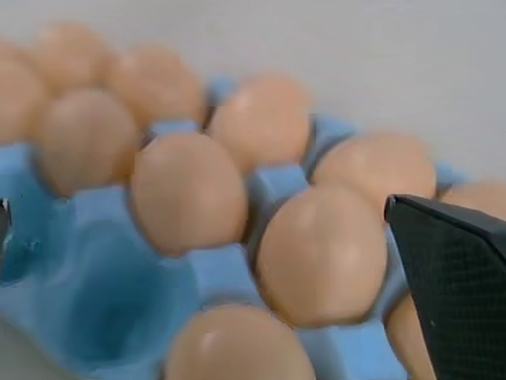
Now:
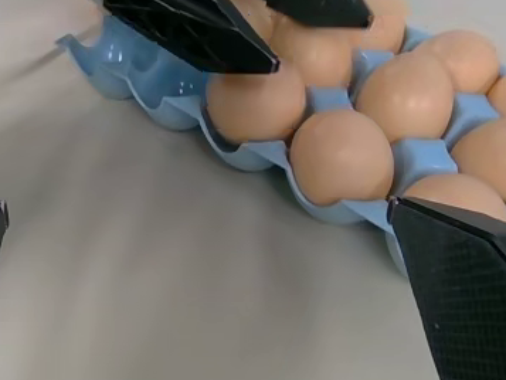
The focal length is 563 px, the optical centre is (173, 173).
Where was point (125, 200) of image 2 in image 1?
out of view
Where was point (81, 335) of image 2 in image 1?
out of view
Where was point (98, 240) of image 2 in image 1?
out of view
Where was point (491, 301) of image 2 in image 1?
on the gripper
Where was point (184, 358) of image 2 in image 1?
out of view
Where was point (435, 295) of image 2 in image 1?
on the gripper
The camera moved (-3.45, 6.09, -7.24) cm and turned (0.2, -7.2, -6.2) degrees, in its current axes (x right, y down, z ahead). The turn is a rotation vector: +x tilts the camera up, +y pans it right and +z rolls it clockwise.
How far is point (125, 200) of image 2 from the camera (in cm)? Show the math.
In image 1: out of view, so can't triangulate
Depth: about 26.6 cm
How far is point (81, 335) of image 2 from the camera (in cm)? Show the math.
In image 1: out of view, so can't triangulate
Depth: about 21.4 cm
